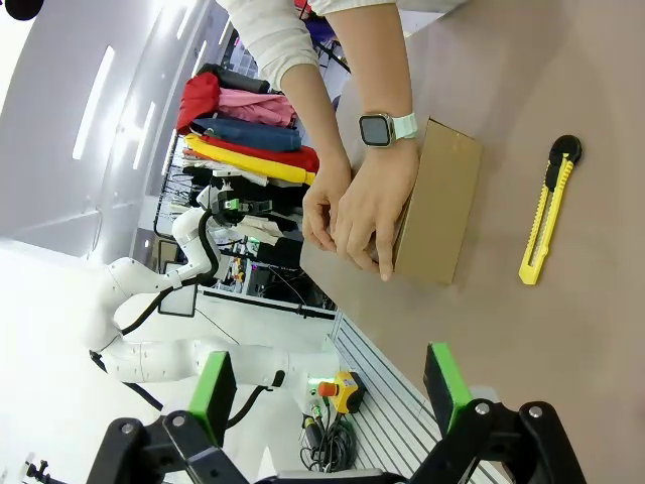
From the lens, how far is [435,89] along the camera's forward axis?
54.2 centimetres

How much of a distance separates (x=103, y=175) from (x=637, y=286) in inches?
181.58

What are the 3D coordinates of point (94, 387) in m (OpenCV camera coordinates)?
(-0.958, 0.580, 1.244)

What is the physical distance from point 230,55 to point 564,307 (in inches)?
306.25

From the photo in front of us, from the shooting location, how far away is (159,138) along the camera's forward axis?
5.893 meters

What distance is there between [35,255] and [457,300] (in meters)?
2.216

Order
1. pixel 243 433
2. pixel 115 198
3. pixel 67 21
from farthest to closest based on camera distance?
pixel 115 198, pixel 67 21, pixel 243 433

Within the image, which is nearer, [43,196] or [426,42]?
[426,42]

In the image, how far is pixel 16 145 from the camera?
5.751ft

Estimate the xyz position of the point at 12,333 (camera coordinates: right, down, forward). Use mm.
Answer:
(-1404, 380, 1187)

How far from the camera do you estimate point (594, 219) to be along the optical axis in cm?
25.1

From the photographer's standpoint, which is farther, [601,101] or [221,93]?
[221,93]

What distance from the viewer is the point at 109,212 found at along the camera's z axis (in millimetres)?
4265

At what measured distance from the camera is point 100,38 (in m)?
2.458

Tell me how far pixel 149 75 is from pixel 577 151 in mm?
5350

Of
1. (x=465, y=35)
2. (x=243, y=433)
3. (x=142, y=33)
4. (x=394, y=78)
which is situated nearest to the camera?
(x=394, y=78)

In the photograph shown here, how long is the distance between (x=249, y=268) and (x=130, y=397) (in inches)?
81.16

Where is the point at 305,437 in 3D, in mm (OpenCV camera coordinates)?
(-54, 605, 1070)

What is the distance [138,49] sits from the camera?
351.2cm

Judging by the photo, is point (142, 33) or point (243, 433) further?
point (142, 33)

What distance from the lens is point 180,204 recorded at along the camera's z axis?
7.079 feet

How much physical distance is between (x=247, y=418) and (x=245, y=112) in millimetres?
1650

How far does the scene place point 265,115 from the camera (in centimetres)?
205.8
